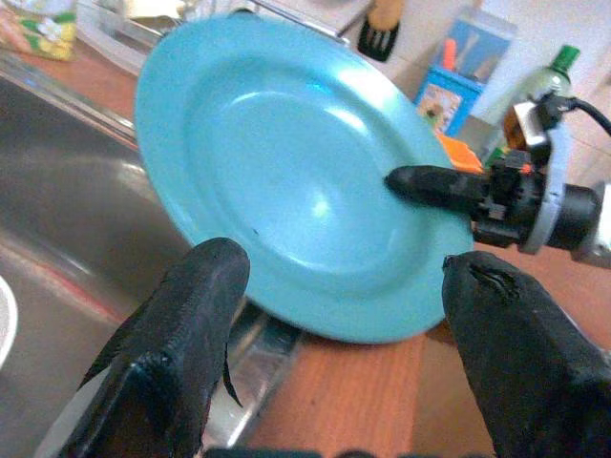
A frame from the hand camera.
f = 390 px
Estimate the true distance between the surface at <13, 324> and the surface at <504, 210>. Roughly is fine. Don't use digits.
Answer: Three hundred thirty-seven millimetres
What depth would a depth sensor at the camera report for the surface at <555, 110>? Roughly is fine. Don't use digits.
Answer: Two hundred sixty-five millimetres
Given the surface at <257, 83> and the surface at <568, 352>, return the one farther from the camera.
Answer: The surface at <257, 83>
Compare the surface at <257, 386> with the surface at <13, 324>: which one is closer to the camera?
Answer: The surface at <257, 386>
